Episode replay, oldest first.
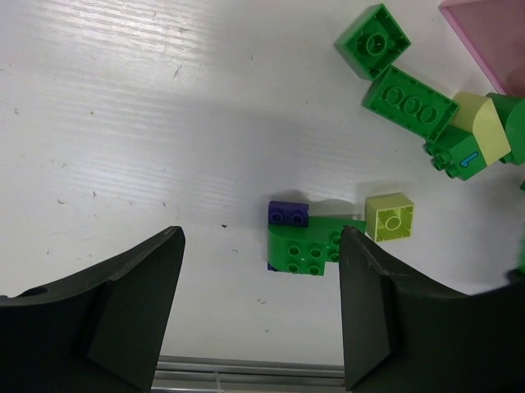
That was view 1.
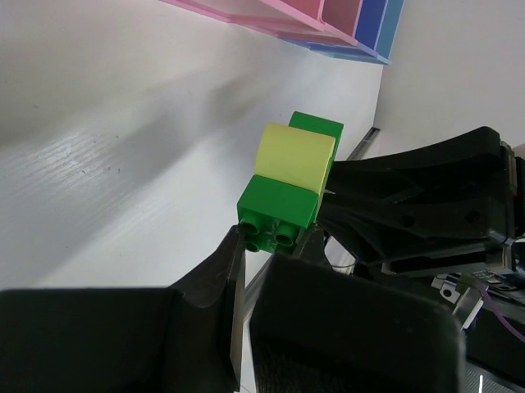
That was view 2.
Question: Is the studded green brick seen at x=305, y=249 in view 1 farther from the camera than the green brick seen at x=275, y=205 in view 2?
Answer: yep

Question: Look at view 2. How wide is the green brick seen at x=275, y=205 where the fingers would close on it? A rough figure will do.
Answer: 3 cm

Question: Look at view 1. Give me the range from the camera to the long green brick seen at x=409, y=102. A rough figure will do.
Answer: 23 cm

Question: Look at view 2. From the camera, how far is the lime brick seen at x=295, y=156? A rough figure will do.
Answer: 14 cm

